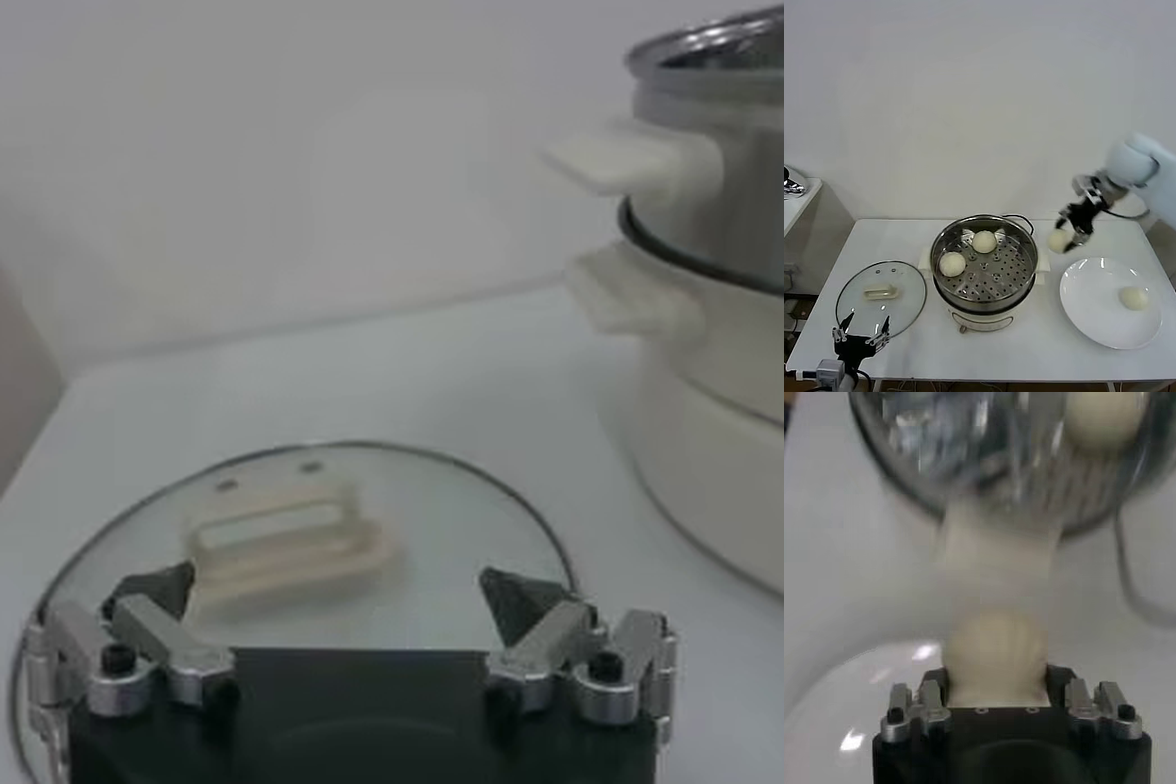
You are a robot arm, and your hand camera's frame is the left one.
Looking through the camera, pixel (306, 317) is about 69.1 cm away.
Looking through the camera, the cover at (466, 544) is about 40.6 cm away.
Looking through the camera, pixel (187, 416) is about 57.4 cm away.
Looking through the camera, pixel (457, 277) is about 68.4 cm away.
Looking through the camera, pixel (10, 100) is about 58.7 cm away.
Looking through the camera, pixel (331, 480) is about 37.1 cm away.
